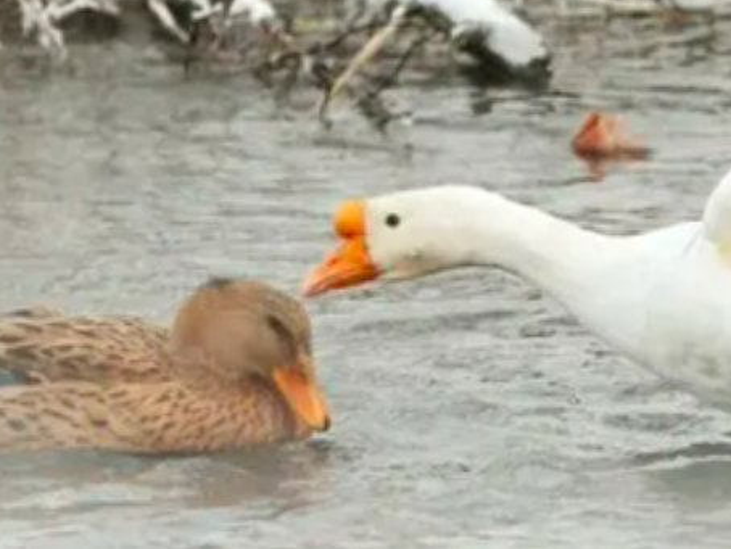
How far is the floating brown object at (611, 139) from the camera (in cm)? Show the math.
Edges: (572, 151), (648, 147)
Real span ≈ 23.3 cm
Span in the image = √((648 - 572)² + (151 - 147)²) = 76 px
Focal length ≈ 3660 px
Depth = focal length · real span / span in the image = 3660 · 23.3 / 76 = 1122.1 cm
